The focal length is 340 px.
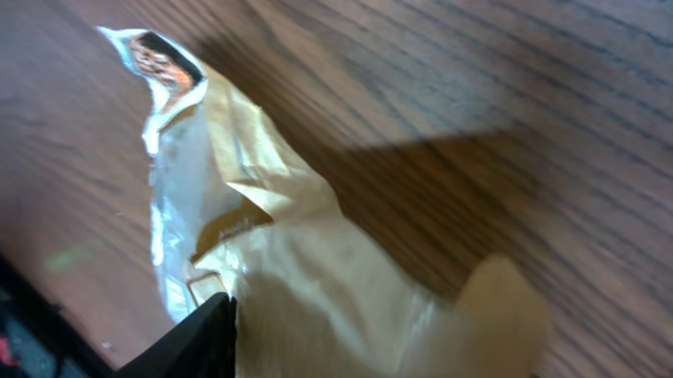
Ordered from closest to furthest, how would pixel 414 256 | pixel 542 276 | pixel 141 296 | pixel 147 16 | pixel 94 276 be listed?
1. pixel 542 276
2. pixel 414 256
3. pixel 147 16
4. pixel 141 296
5. pixel 94 276

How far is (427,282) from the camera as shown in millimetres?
160

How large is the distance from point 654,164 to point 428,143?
0.074 meters

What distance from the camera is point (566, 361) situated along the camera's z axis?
143mm

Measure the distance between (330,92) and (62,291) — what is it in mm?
347

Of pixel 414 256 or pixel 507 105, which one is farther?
pixel 414 256

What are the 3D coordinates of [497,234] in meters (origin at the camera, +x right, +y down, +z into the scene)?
(0.068, 0.019, 0.140)

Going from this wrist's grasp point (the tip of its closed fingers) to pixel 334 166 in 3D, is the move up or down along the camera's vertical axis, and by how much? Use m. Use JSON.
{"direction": "up", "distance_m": 0.045}

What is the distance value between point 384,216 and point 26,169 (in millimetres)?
311

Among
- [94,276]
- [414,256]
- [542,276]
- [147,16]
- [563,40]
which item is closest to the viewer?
[563,40]

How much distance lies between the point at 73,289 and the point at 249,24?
31.1cm

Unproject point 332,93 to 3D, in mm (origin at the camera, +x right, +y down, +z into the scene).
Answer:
(0, -42, 152)

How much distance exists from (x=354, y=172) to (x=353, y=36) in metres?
0.059

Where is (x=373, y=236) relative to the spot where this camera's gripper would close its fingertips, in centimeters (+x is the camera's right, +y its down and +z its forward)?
(2.0, -1.1, 6.9)

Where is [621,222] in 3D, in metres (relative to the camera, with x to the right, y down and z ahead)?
(0.103, 0.012, 0.120)

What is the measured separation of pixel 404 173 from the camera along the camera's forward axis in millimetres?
149

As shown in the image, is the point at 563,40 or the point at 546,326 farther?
the point at 546,326

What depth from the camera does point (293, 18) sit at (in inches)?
5.86

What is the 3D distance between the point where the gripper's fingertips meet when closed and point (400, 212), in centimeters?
7.1

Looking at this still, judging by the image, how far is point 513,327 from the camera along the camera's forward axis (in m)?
0.145

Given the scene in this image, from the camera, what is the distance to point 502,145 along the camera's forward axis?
130 millimetres

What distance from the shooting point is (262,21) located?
15.6cm

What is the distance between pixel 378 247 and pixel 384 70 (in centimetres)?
8.1

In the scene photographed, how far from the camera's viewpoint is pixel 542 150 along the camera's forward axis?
124 millimetres

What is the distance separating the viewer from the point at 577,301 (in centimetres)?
13.4

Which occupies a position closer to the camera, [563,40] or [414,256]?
[563,40]

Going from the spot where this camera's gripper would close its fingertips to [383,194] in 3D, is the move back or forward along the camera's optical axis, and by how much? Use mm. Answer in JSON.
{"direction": "forward", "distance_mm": 61}
